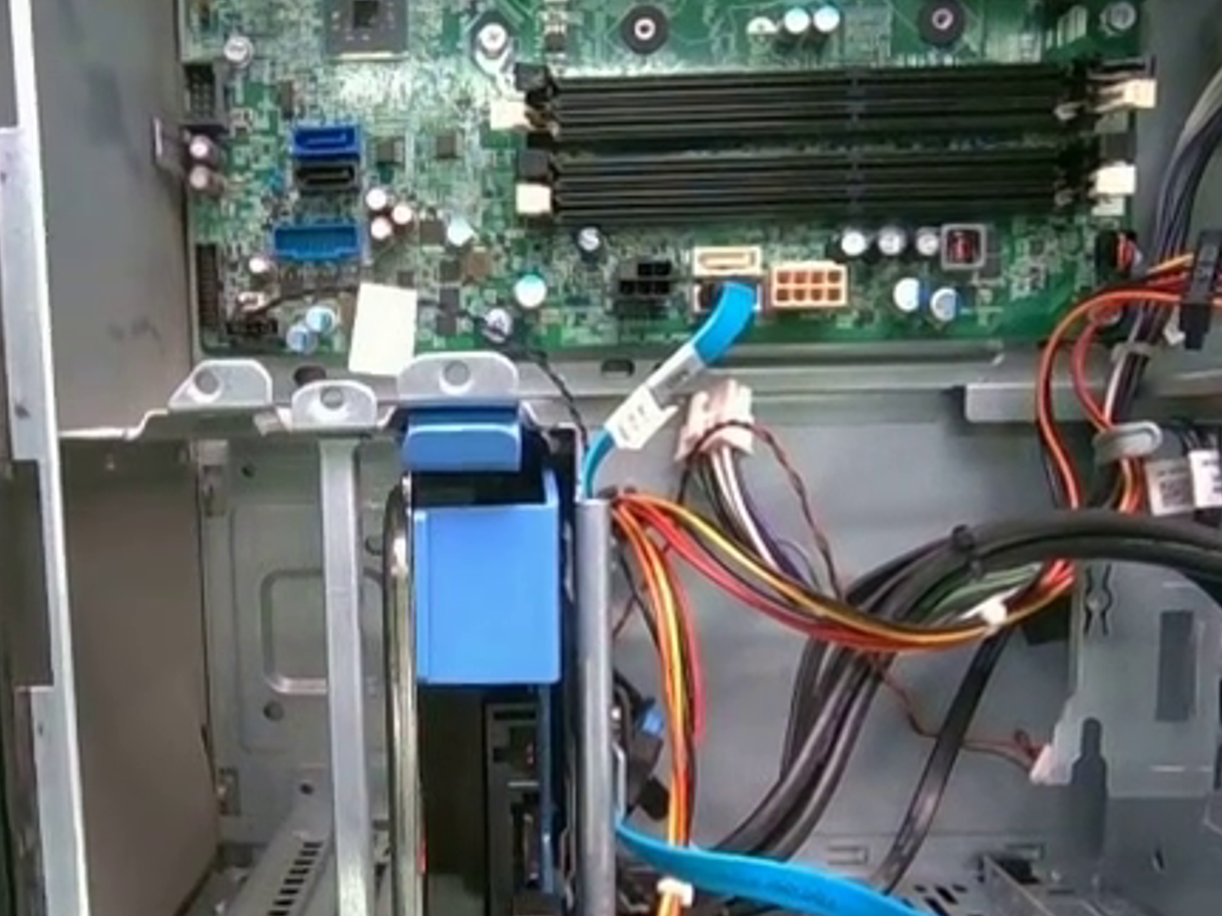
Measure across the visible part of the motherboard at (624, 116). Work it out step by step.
True size ≈ 24.0 cm
Edge pixels: (182, 116), (1132, 116)
Size in pixels = 1132 - 182 = 950 px
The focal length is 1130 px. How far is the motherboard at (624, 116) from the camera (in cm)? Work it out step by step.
Depth = focal length · true size / size in pixels = 1130 · 24.0 / 950 = 28.5 cm
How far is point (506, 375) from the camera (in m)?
0.16
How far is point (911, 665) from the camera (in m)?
0.32
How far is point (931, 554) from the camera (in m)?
0.26
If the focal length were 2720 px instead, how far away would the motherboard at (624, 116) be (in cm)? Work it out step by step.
Depth = focal length · true size / size in pixels = 2720 · 24.0 / 950 = 68.7 cm
